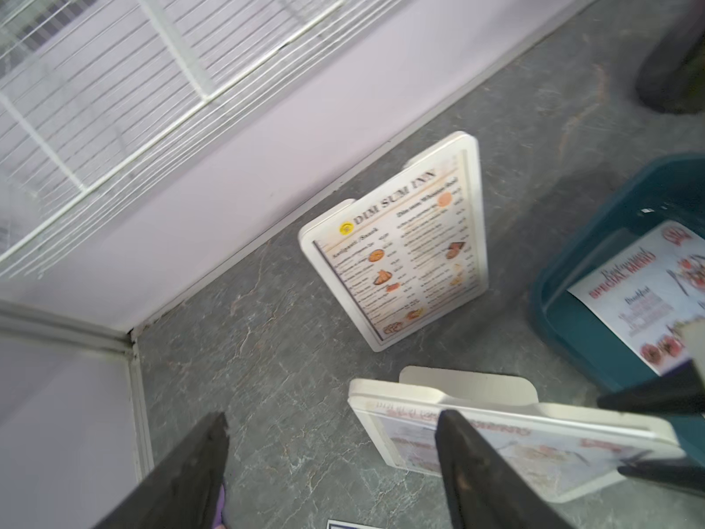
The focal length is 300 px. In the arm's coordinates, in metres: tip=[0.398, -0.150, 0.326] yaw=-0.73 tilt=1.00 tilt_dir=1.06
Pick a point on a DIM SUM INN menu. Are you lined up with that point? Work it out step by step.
DIM SUM INN menu: pixel (393, 248)
Going straight down, the gripper lands at: (391, 430)
Gap right in the picture ≈ 0.018 m
Gap up in the picture ≈ 0.149 m
Picture right, in the arm's axes = (cos(yaw), sin(yaw)) = (cos(-0.73), sin(-0.73)) = (0.745, -0.667)
Picture up, in the arm's axes = (-sin(yaw), cos(yaw)) = (0.667, 0.745)
Move = gap right · picture right + gap up · picture up = 0.018 · (0.745, -0.667) + 0.149 · (0.667, 0.745) = (0.113, 0.099) m
New position = tip + move = (0.398, -0.150) + (0.113, 0.099) = (0.511, -0.051) m
Length of the move = √(0.113² + 0.099²) = 0.150 m
Lined up (within 0.02 m)? 0.150 ≥ 0.02, so no
